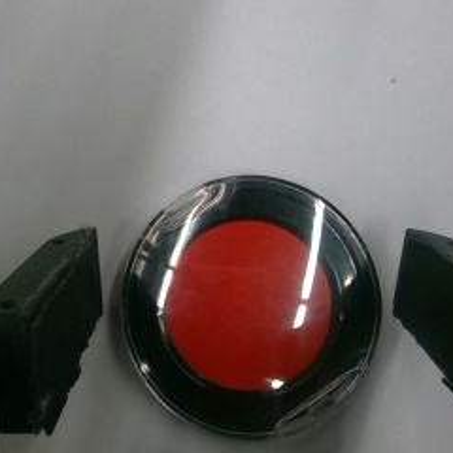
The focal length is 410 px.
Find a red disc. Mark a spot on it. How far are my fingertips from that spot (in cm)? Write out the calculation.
Where the fingertips would meet: at (248, 253), depth: about 11.4 cm
Red disc: at (248, 310), depth: about 10.1 cm
Ahead = object depth - fingertip depth = 10.1 - 11.4 = -1.3 cm
Right of the fingertips: about -0.1 cm
Down from the fingertips: about 1.3 cm
Straight-line distance = sqrt(ahead^2 + right^2 + down^2) = sqrt((-1.3)^2 + (-0.1)^2 + 1.3^2) = 1.8 cm
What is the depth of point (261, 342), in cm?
10.0
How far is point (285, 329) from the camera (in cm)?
10.0
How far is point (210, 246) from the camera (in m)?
0.10
